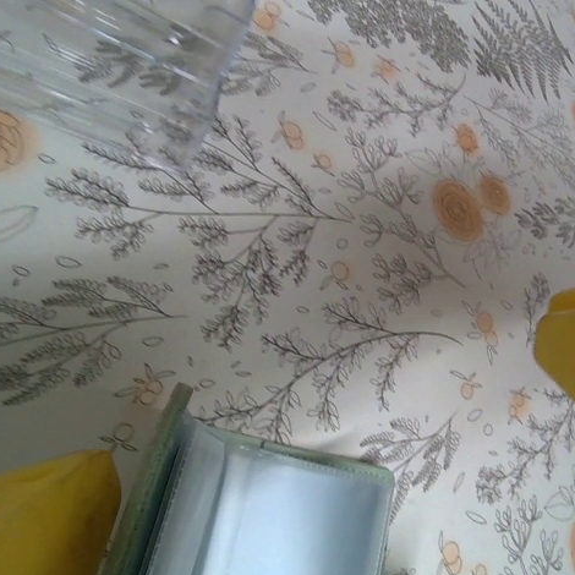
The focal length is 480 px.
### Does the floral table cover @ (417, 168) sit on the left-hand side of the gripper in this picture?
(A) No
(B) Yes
A

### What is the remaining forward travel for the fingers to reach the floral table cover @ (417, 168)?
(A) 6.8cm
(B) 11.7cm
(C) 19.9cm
C

